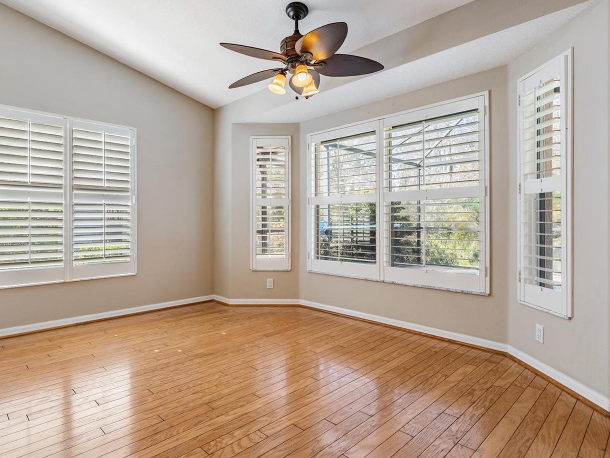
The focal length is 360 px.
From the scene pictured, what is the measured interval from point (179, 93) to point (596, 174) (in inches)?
172

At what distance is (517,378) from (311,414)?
5.28 feet

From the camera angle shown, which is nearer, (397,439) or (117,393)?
(397,439)

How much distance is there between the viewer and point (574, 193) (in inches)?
101

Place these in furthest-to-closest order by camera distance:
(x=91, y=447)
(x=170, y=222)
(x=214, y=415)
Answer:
(x=170, y=222) > (x=214, y=415) > (x=91, y=447)

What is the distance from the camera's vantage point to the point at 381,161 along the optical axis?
4.01 meters

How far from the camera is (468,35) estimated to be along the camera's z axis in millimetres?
2810

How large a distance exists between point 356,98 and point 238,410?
3.19 meters

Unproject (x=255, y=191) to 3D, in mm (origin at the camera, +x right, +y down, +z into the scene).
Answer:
(-683, -499, 4790)

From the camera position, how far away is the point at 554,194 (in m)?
2.72

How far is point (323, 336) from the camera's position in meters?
3.58

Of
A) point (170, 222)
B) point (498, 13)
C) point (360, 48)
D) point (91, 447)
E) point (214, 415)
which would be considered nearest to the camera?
point (91, 447)

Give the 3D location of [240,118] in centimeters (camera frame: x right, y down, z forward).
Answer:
(-85, -144, 468)

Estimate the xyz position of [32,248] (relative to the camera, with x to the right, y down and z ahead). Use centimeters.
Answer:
(-274, 20, 339)

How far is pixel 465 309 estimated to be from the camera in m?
3.45

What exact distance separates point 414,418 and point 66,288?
3.57 meters

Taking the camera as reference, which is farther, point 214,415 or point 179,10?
point 179,10

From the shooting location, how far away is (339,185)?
4.39 metres

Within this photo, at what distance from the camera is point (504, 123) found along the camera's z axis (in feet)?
10.7

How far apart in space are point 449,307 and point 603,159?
1.71 m

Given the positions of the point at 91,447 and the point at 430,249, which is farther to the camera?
the point at 430,249

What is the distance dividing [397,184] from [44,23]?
13.1 ft

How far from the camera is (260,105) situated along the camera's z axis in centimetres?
439
